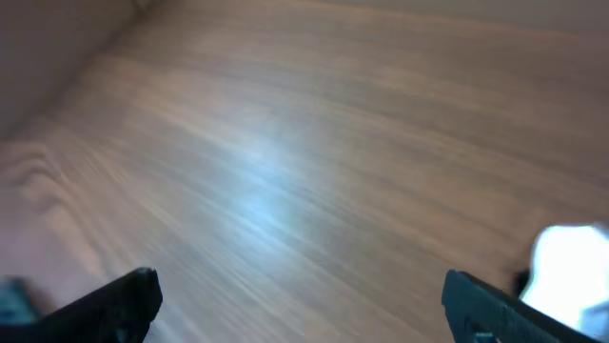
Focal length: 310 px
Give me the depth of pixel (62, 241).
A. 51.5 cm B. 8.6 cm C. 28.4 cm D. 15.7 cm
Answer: A.
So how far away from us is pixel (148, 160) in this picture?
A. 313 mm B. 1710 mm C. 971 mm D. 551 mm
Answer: D.
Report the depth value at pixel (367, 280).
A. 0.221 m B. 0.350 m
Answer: B.
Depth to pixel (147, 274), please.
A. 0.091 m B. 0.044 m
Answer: A.
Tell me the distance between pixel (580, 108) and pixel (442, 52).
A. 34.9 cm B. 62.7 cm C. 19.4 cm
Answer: C.
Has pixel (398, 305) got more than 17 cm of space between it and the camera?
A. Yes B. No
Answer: A.
